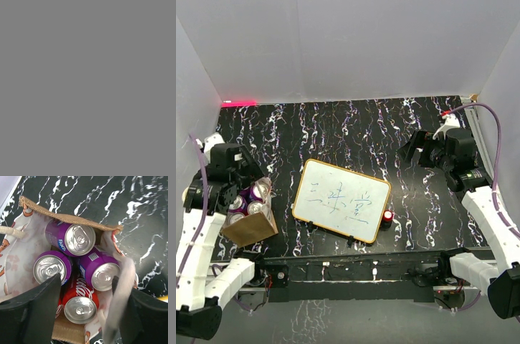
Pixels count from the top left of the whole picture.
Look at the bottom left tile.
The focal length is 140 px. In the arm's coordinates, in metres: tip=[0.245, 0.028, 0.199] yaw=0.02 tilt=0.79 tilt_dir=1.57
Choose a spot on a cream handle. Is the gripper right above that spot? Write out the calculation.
Cream handle: at (121, 295)
Going straight down, the gripper lands at: (85, 268)
Error right in the picture ≈ 0.026 m
Error up in the picture ≈ -0.002 m
Picture right, in the arm's axes = (cos(yaw), sin(yaw)) = (cos(0.02), sin(0.02)) = (1.000, 0.020)
Picture up, in the arm's axes = (-sin(yaw), cos(yaw)) = (-0.020, 1.000)
Move = error right × picture right + error up × picture up = 0.026 × (1.000, 0.020) + (-0.002) × (-0.020, 1.000) = (0.026, -0.001) m
Goal = tip + move = (0.245, 0.028) + (0.026, -0.001) = (0.271, 0.027) m
Length of the move = √(0.026² + (-0.001)²) = 0.026 m
Lined up (within 0.02 m)? 0.026 ≥ 0.02, so no
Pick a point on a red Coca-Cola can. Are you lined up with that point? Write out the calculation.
Red Coca-Cola can: at (80, 305)
Going straight down, the gripper lands at: (85, 268)
Error right in the picture ≈ -0.009 m
Error up in the picture ≈ -0.059 m
Picture right, in the arm's axes = (cos(yaw), sin(yaw)) = (cos(0.02), sin(0.02)) = (1.000, 0.020)
Picture up, in the arm's axes = (-sin(yaw), cos(yaw)) = (-0.020, 1.000)
Move = error right × picture right + error up × picture up = -0.009 × (1.000, 0.020) + (-0.059) × (-0.020, 1.000) = (-0.008, -0.059) m
Goal = tip + move = (0.245, 0.028) + (-0.008, -0.059) = (0.237, -0.031) m
Length of the move = √((-0.008)² + (-0.059)²) = 0.060 m
Lined up (within 0.02 m)? 0.060 ≥ 0.02, so no
